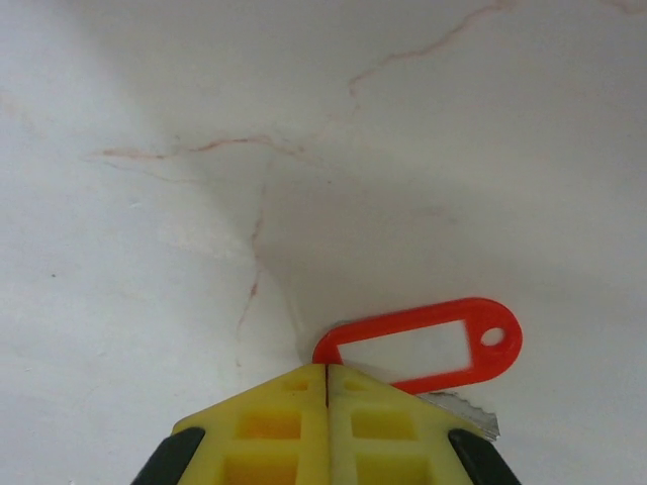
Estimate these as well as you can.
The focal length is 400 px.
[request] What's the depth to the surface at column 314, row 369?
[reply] approximately 8.7 centimetres
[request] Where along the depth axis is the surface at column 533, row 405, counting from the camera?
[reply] approximately 10.0 centimetres
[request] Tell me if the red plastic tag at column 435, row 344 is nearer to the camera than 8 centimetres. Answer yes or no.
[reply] no
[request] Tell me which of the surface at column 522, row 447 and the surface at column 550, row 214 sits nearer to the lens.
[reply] the surface at column 550, row 214
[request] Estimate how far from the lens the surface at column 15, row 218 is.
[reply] approximately 9.4 centimetres
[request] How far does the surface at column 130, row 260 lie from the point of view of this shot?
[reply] approximately 9.5 centimetres
